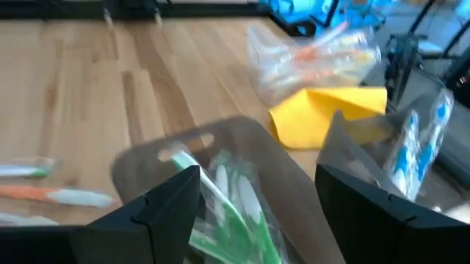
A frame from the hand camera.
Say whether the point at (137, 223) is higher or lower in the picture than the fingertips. lower
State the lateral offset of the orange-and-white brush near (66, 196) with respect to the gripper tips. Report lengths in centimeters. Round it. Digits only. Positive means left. 18
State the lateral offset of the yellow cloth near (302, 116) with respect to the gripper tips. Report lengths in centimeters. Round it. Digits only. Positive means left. -8
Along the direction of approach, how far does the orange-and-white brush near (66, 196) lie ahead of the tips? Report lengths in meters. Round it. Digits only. 0.10
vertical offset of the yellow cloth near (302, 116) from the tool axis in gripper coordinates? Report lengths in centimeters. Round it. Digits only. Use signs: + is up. -5
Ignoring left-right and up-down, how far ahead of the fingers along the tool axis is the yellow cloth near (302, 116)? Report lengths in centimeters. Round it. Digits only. 24
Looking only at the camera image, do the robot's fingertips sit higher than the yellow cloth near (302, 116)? no
